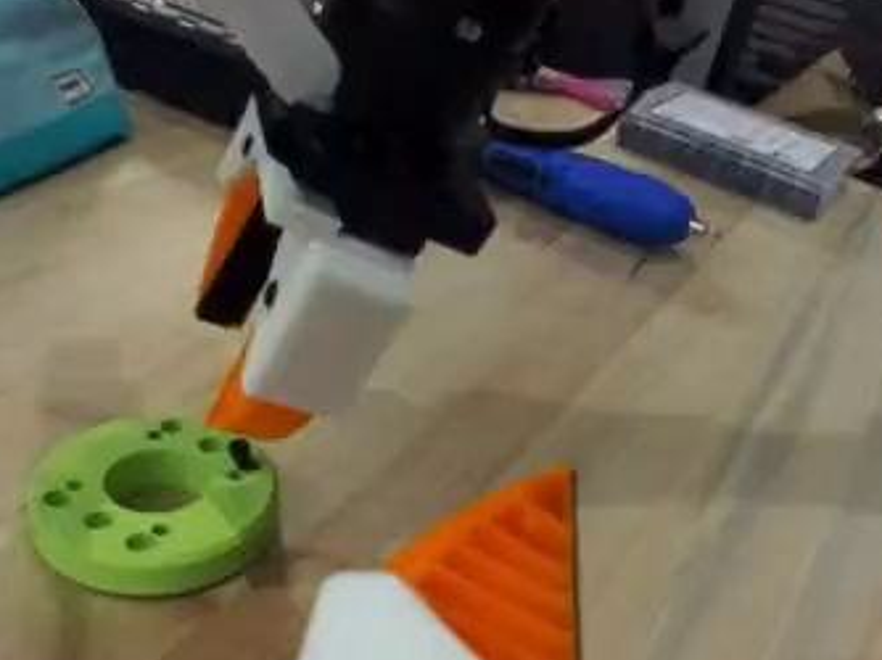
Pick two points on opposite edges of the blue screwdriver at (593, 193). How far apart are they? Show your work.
True size ≈ 4.3 cm
Opposite edges: (583, 222), (605, 163)
Apparent size = sqrt((605 - 583)^2 + (222 - 163)^2) = 63 px
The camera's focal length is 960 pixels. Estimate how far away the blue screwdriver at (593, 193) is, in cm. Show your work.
Distance from the camera = focal length * true size / apparent size = 960 * 4.3 / 63 = 65.5 cm
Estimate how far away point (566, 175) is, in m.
0.67
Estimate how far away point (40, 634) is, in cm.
32.6
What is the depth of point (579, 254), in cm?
65.1
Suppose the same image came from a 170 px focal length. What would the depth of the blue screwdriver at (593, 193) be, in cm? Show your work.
Distance from the camera = focal length * true size / apparent size = 170 * 4.3 / 63 = 11.6 cm
